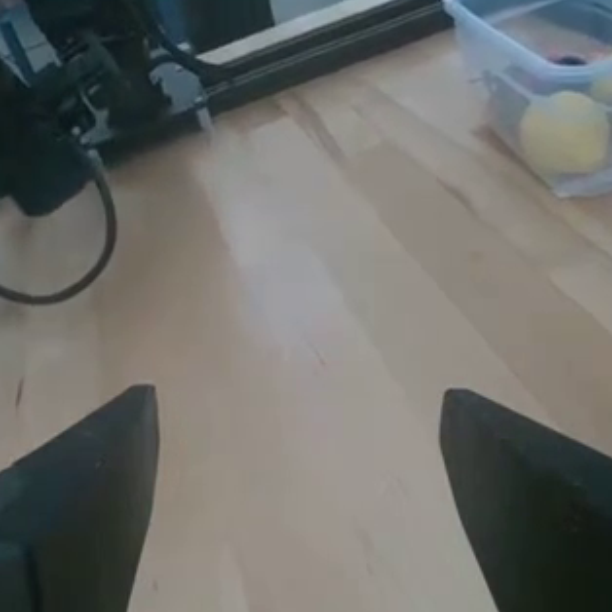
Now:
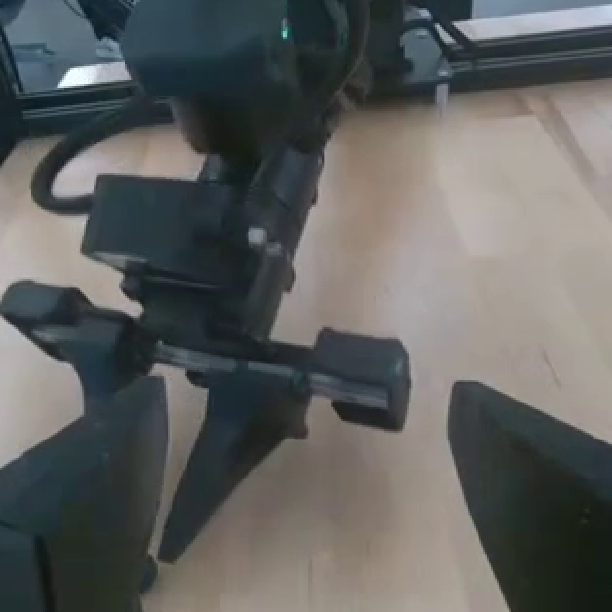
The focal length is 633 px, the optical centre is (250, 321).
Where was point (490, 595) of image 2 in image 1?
[274, 592]
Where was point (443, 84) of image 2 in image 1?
[202, 109]
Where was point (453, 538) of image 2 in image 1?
[237, 547]
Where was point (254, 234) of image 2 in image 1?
moved
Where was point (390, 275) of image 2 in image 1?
[168, 305]
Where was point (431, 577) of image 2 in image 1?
[220, 594]
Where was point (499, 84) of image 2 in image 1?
[256, 95]
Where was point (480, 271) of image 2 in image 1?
[249, 277]
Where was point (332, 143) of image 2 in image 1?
[110, 191]
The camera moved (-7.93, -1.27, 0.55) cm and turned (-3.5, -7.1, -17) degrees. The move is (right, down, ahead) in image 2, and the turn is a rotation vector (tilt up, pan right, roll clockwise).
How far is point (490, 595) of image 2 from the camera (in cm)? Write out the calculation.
Match in image 1: (274, 592)
Lens distortion: small
With the camera's turn undone = (274, 592) rotated by (3.5, 7.1, 17) degrees = (277, 556)
Shift in x = 277 - 490 = -213 px
Pixels from centre = 277 - 250 = 27 px
Depth = (focal length * move right - pixels from centre * move ahead) / shift = (633 * (-7.93) - 27 * 0.55) / (-213) = (-5019.69 - 14.85) / (-213) = -5034.54 / (-213) = 23.6 cm
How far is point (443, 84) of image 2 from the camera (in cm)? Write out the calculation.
Match in image 1: (202, 109)
Lens distortion: small
With the camera's turn undone = (202, 109) rotated by (3.5, 7.1, 17) degrees = (351, 71)
Shift in x = 351 - 443 = -92 px
Pixels from centre = 351 - 250 = 101 px
Depth = (focal length * move right - pixels from centre * move ahead) / shift = (633 * (-7.93) - 101 * 0.55) / (-92) = (-5019.69 - 55.55) / (-92) = -5075.24 / (-92) = 55.2 cm
